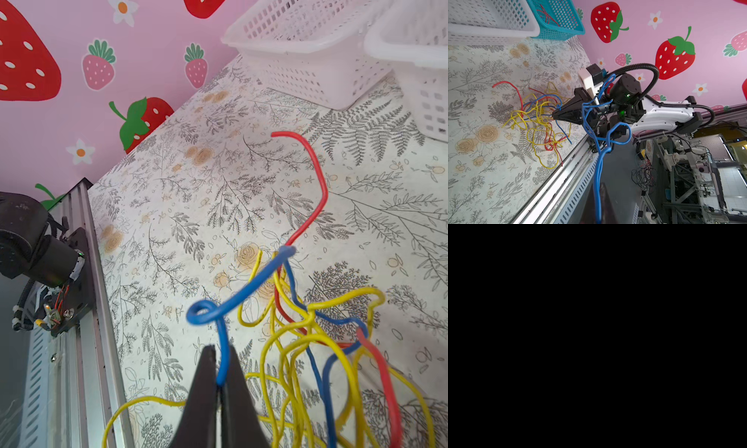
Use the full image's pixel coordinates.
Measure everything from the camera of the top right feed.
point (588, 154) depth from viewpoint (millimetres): 510
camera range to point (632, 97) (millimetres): 332
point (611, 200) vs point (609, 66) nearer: point (611, 200)
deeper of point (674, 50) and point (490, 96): point (674, 50)
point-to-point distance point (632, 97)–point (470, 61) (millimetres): 410
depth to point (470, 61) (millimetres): 316
